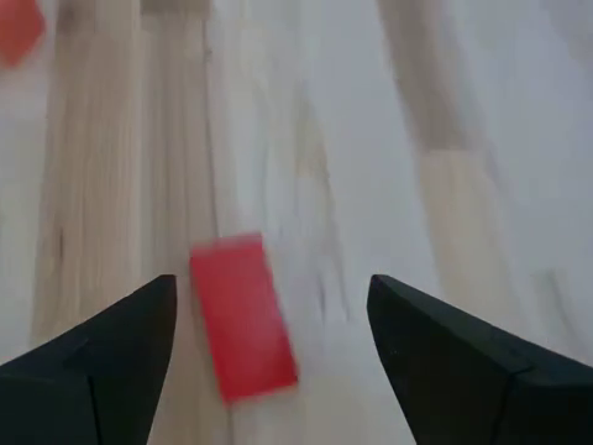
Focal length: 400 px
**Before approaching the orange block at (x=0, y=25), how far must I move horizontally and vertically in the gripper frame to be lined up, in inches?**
4.6 left / 3.0 up

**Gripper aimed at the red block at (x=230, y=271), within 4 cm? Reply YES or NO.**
YES

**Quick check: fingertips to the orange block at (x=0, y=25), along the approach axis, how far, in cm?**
10.3

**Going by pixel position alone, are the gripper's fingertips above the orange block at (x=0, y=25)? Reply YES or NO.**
NO

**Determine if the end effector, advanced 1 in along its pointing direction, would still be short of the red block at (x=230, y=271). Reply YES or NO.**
YES

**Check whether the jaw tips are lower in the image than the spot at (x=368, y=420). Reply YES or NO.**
NO

